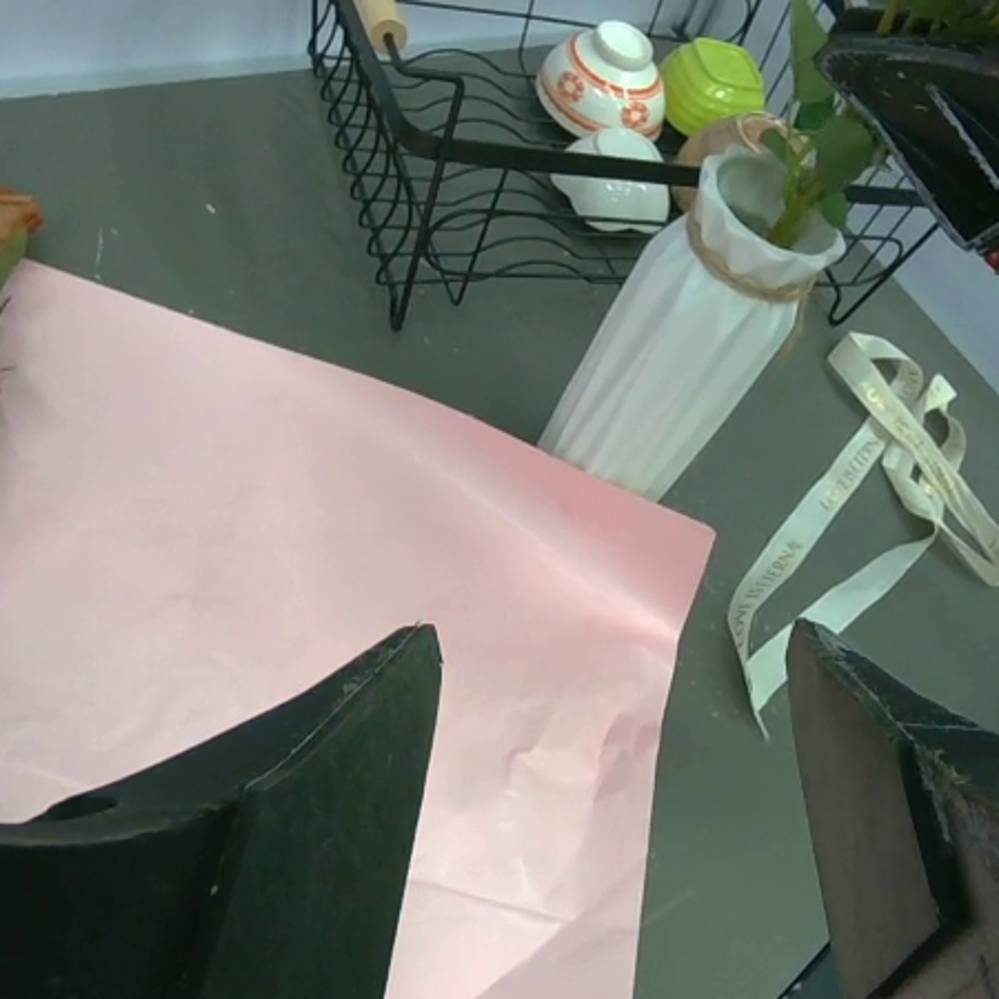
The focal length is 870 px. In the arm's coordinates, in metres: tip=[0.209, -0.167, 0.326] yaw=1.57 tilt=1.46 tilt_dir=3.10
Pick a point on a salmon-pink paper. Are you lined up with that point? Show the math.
Salmon-pink paper: pixel (196, 511)
Spot straight below the gripper: (374, 926)
Gap right in the image ≈ -0.123 m
Gap up in the image ≈ 0.195 m
Image right, in the arm's axes = (cos(yaw), sin(yaw)) = (cos(1.57), sin(1.57)) = (0.001, 1.000)
Image up, in the arm's axes = (-sin(yaw), cos(yaw)) = (-1.000, 0.001)
Move = gap right × image right + gap up × image up = -0.123 × (0.001, 1.000) + 0.195 × (-1.000, 0.001) = (-0.195, -0.123) m
New position = tip + move = (0.209, -0.167) + (-0.195, -0.123) = (0.014, -0.290) m
Distance to move = √((-0.195)² + (-0.123)²) = 0.231 m
Lined up (within 0.02 m)? 0.231 ≥ 0.02, so no
